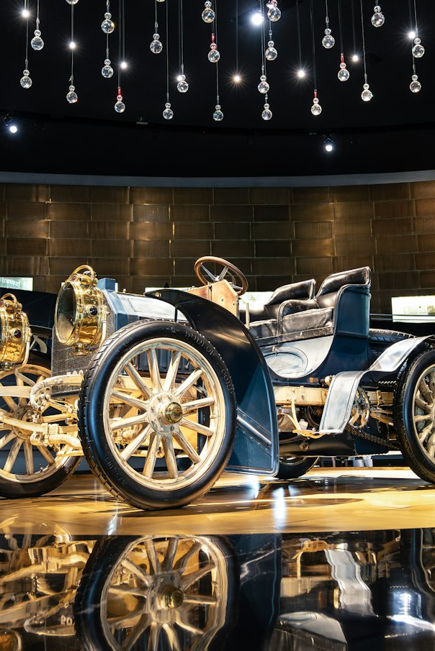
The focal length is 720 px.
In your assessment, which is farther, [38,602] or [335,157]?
[335,157]

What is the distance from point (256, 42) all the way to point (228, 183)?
15.9 ft

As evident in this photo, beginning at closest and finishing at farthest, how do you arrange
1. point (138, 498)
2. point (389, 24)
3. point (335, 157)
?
point (138, 498) < point (389, 24) < point (335, 157)

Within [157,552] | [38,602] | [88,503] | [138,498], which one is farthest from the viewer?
[88,503]

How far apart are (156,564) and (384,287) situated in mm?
12718

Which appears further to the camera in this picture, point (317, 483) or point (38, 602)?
point (317, 483)

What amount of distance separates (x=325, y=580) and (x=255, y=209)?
513 inches

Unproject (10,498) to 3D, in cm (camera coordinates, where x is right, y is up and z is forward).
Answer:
(-114, -96, 404)

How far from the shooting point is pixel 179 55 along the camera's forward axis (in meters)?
9.82

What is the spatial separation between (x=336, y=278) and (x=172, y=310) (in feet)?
5.21

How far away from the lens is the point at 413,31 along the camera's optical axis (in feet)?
30.4

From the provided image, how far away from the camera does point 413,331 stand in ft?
34.1

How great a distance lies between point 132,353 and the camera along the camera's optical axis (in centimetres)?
303

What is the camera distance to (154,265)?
13952 millimetres

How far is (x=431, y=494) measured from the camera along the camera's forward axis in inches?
156

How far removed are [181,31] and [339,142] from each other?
14.3ft

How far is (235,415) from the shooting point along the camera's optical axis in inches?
126

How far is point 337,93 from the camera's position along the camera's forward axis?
11070mm

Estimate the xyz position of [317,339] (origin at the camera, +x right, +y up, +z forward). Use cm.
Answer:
(64, -9, 463)

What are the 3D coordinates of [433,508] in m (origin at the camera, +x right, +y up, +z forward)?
(0.93, -0.79, 3.14)

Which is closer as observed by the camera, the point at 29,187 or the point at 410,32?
the point at 410,32

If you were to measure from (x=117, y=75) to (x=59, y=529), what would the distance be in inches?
350

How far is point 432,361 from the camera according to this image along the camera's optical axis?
4.60 meters
